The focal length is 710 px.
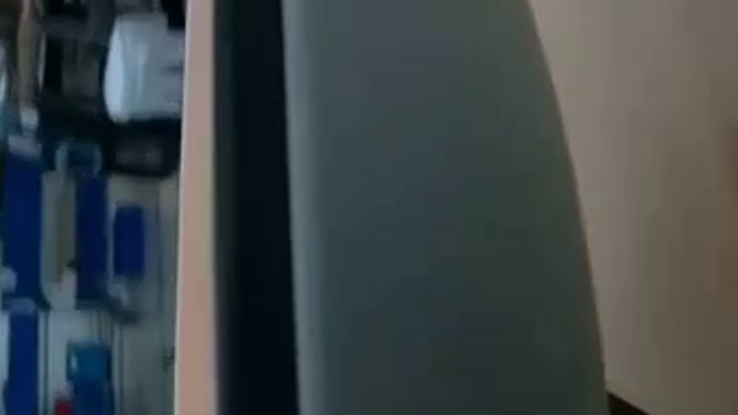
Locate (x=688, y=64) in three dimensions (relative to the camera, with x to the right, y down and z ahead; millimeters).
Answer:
(84, -37, 188)

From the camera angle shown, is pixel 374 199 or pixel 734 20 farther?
pixel 734 20

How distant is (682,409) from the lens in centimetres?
17.8

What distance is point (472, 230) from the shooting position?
0.196 feet

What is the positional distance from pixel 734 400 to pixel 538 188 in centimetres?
13.3

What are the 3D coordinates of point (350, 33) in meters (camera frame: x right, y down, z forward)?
(-0.002, -0.015, 0.063)

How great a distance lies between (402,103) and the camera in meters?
0.06

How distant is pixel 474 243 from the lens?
5.9cm

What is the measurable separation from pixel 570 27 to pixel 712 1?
0.174 feet

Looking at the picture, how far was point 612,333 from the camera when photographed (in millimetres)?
202

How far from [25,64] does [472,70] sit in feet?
13.04

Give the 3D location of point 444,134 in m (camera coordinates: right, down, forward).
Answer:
(0.007, -0.006, 0.062)

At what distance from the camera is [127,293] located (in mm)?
4791

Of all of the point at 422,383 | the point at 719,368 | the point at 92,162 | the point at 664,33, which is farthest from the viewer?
the point at 92,162

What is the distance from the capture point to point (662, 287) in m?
0.19

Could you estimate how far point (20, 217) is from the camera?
4662mm

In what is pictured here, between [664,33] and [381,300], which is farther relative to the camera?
[664,33]

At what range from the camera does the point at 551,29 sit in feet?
0.79

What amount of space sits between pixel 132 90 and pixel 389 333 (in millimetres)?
3693

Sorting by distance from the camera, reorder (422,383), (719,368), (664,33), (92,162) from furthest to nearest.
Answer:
1. (92,162)
2. (664,33)
3. (719,368)
4. (422,383)

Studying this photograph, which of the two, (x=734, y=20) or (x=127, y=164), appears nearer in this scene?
(x=734, y=20)

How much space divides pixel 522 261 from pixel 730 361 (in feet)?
0.44

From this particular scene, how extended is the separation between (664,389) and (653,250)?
0.04 m
